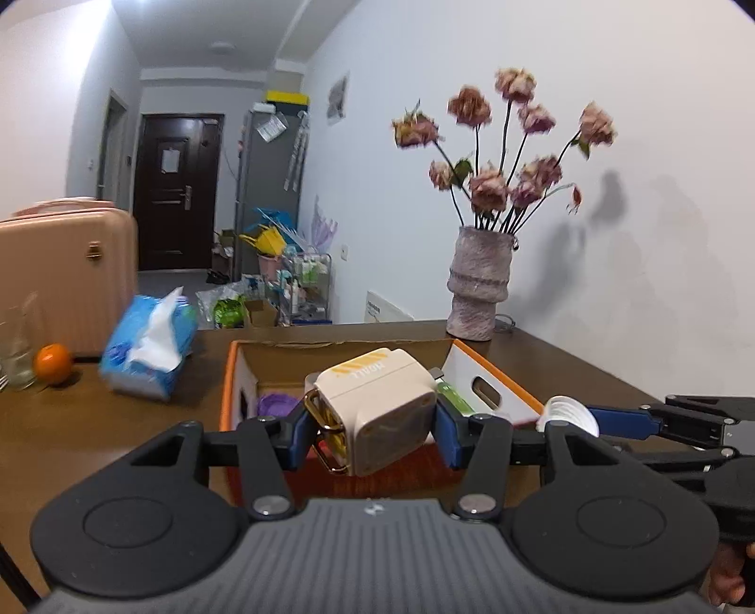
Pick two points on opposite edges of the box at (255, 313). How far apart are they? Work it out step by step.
Physical size ≈ 23.5 cm
Endpoints: (243, 314), (277, 312)
Size in pixels = √((277 − 243)² + (314 − 312)²) = 34 px
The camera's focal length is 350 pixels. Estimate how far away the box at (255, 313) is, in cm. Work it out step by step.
Distance = focal length × physical size ÷ size in pixels = 350 × 23.5 ÷ 34 = 241.9 cm
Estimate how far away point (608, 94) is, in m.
0.55
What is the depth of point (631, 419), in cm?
17.3
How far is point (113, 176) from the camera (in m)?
2.87
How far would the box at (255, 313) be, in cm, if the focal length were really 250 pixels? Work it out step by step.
Distance = focal length × physical size ÷ size in pixels = 250 × 23.5 ÷ 34 = 172.8 cm
